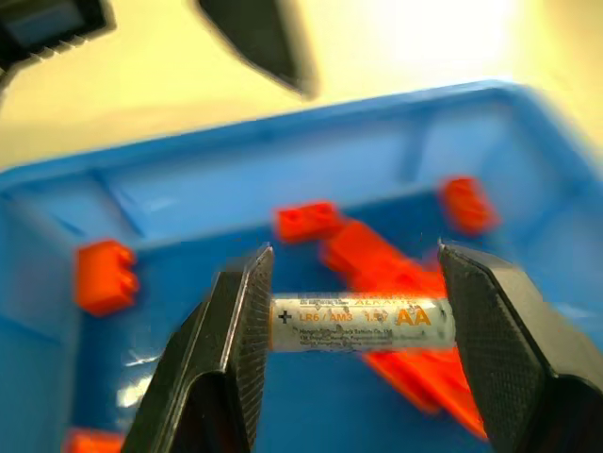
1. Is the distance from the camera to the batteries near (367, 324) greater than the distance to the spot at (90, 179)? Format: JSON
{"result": false}
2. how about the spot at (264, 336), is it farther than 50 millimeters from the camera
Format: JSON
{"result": true}
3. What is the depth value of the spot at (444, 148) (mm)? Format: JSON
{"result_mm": 200}
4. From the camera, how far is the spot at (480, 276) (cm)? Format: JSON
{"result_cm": 7.7}
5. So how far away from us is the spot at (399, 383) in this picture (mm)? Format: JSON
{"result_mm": 139}
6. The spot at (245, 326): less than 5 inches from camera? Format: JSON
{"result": true}
